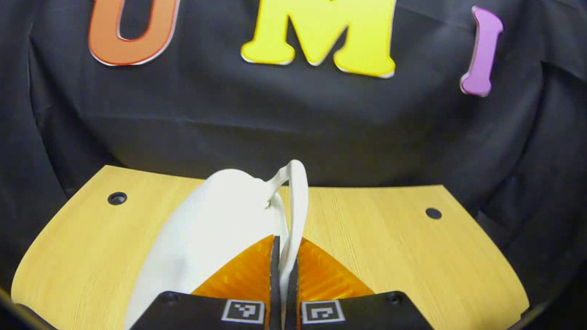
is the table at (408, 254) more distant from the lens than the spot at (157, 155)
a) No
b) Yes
a) No
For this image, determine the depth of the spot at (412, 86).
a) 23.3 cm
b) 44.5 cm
b) 44.5 cm
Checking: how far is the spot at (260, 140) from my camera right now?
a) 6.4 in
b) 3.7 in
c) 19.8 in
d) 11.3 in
c) 19.8 in
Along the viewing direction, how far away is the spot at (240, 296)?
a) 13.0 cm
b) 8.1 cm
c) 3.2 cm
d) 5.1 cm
b) 8.1 cm
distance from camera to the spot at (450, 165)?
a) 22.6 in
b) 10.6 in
a) 22.6 in
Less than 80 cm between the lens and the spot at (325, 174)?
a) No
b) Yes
b) Yes
